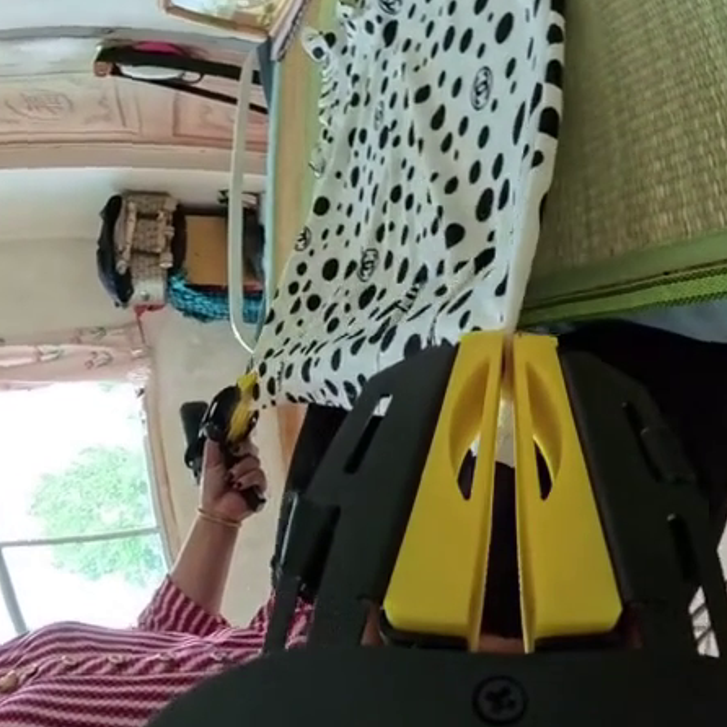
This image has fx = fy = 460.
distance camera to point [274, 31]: 116.8 cm
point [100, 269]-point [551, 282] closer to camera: Point [551, 282]
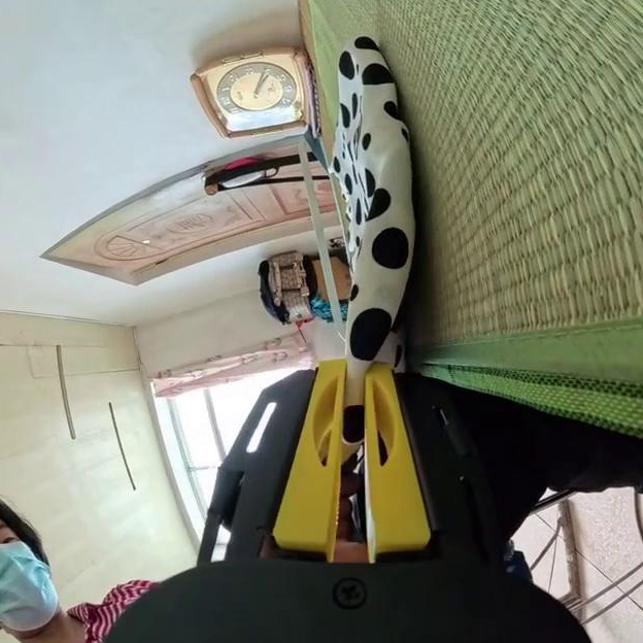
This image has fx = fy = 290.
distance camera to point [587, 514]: 52.1 cm
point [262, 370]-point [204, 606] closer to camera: Point [204, 606]
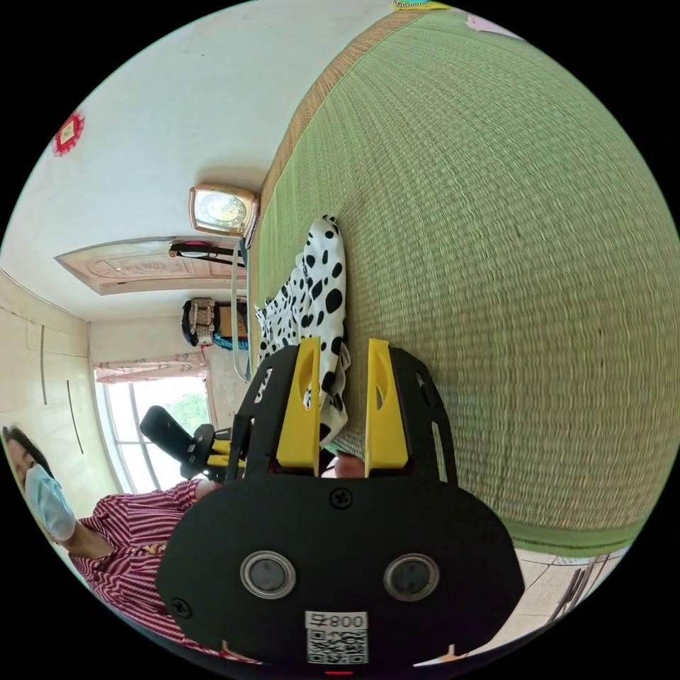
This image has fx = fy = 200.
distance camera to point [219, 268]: 171.0 cm
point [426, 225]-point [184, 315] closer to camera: Point [426, 225]
